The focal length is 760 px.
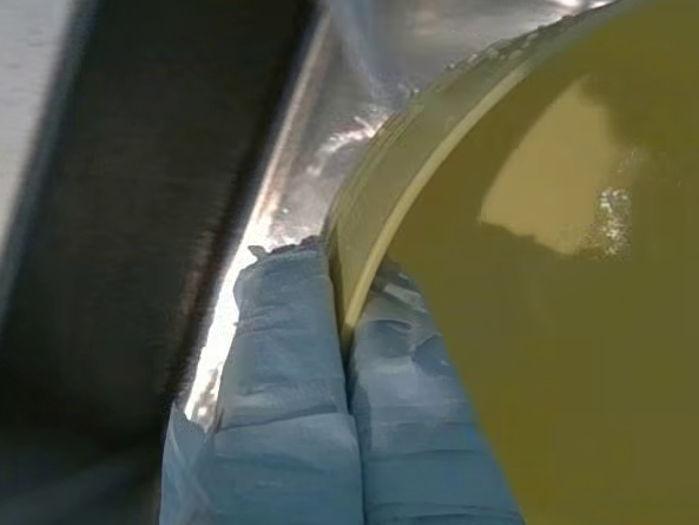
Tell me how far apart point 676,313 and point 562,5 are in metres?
0.33

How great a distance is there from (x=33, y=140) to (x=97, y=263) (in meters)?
0.09

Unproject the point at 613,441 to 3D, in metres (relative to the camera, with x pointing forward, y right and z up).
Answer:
(0.180, 0.060, -0.041)

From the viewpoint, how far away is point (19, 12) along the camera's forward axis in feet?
1.02

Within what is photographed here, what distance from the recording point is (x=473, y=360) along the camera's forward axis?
0.17m

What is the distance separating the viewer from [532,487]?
0.18m

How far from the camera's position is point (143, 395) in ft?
1.57

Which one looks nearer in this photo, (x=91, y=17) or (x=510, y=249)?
(x=510, y=249)

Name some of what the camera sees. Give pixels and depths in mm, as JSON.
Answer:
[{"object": "bowl", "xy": [679, 297], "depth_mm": 177}]

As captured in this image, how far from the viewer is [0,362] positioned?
0.34 m

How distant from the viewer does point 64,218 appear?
0.34 m

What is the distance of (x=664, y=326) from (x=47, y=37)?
0.844ft

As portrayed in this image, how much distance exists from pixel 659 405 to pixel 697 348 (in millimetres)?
15

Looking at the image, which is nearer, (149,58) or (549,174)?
(549,174)

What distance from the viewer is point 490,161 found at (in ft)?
0.53

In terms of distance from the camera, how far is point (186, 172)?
0.44 m

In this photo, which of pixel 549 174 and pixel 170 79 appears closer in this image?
pixel 549 174

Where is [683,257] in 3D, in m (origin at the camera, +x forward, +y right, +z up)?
(0.174, 0.071, 0.001)
